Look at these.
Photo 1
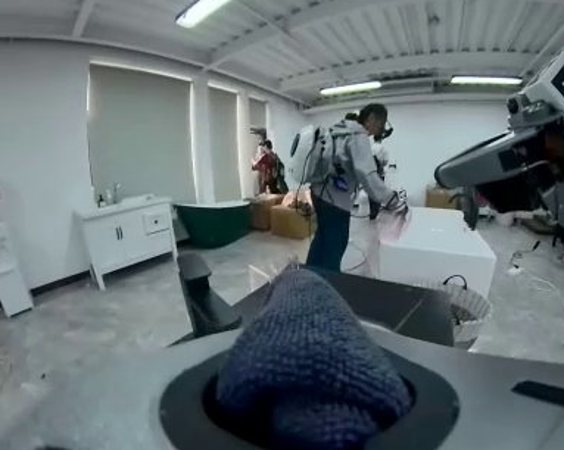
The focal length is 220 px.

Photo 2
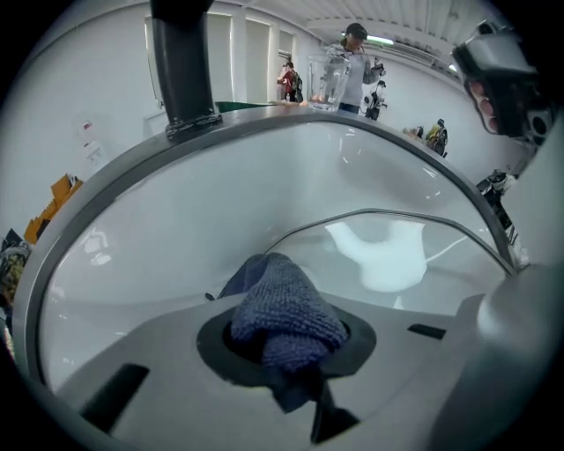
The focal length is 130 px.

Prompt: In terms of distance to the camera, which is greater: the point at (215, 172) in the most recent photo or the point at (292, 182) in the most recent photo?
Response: The point at (292, 182) in the most recent photo.

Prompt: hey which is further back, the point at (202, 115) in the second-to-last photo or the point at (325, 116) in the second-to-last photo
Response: The point at (325, 116) in the second-to-last photo.

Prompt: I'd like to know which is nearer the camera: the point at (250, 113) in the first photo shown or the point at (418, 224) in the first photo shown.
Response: The point at (418, 224) in the first photo shown.

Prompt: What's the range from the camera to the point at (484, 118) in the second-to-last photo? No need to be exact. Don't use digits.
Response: Ten feet.

